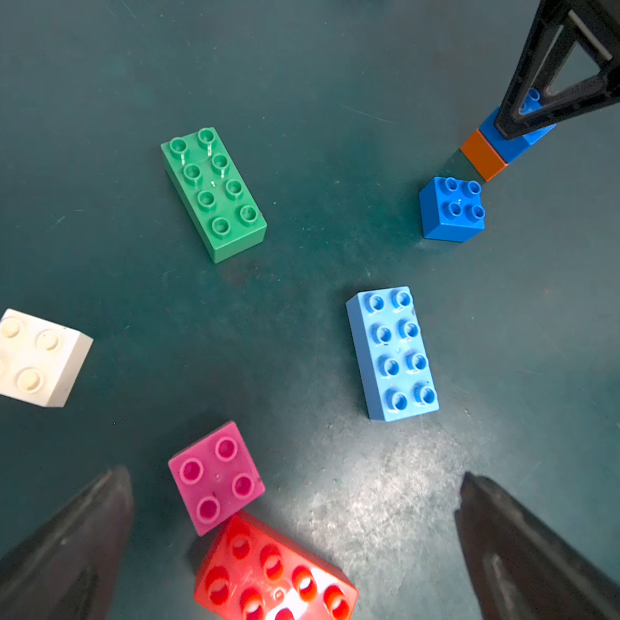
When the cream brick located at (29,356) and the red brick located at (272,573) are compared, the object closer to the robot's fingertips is the red brick.
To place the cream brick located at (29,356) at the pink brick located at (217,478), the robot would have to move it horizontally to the right in the image.
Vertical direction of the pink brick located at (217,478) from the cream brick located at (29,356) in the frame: down
